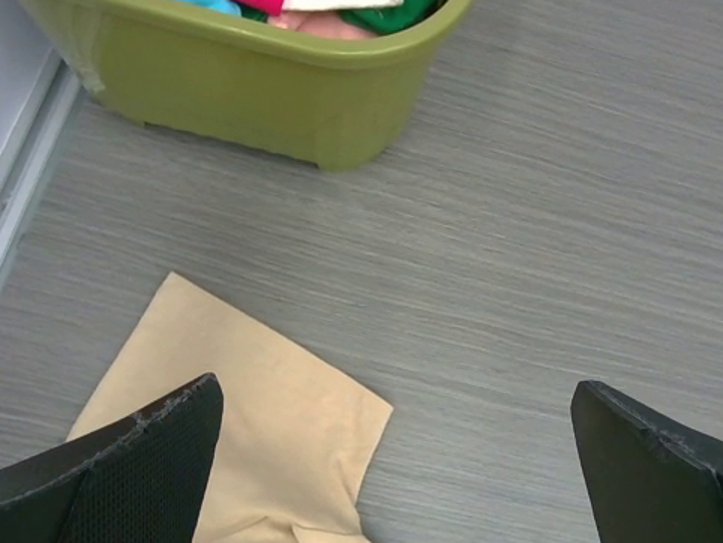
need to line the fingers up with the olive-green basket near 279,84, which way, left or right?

With respect to the fingers, the olive-green basket near 279,84 is located on the left.

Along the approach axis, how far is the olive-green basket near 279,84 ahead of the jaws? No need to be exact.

Counting only the direction the gripper points, the olive-green basket near 279,84 is ahead of the jaw tips by 218 millimetres.

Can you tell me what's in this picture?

A green tub holding colorful fabric items sits on a gray streaked floor, with a beige cloth lying nearby and two dark gripper fingers at the lower edges.

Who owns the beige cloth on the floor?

The photo can't tell me that.

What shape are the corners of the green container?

They are rounded.

